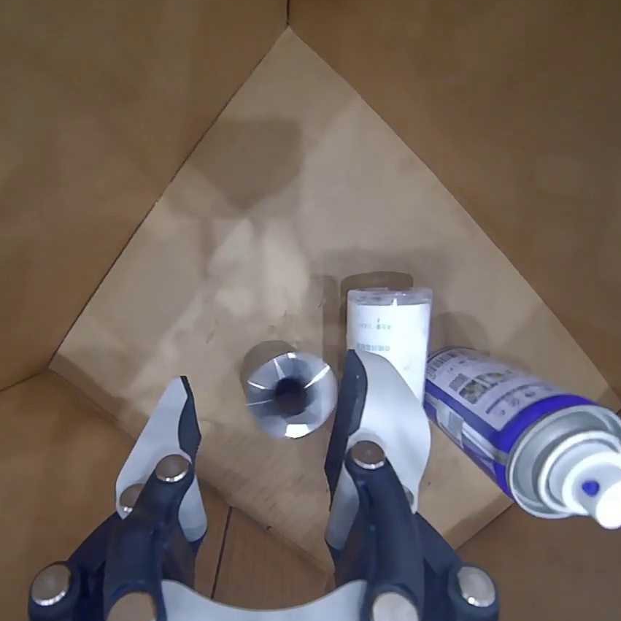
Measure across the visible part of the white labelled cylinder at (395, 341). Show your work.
Physical span ≈ 3.9 cm
Endpoints: (346, 338), (428, 344)
Span in the image = √((428 − 346)² + (344 − 338)²) = 82 px
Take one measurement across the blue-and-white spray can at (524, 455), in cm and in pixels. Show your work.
Physical span ≈ 4.6 cm
Endpoints: (507, 495), (555, 387)
Span in the image = √((555 − 507)² + (495 − 387)²) = 118 px
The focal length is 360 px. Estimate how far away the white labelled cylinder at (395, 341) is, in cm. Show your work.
Distance = focal length × physical span ÷ span in the image = 360 × 3.9 ÷ 82 = 17.1 cm
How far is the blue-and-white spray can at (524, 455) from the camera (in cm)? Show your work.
Distance = focal length × physical span ÷ span in the image = 360 × 4.6 ÷ 118 = 14.0 cm
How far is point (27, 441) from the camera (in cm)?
16.3
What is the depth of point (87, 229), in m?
0.140
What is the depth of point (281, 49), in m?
0.161
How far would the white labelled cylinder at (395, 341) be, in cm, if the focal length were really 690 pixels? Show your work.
Distance = focal length × physical span ÷ span in the image = 690 × 3.9 ÷ 82 = 32.8 cm
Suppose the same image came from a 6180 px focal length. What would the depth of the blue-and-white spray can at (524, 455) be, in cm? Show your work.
Distance = focal length × physical span ÷ span in the image = 6180 × 4.6 ÷ 118 = 240.9 cm
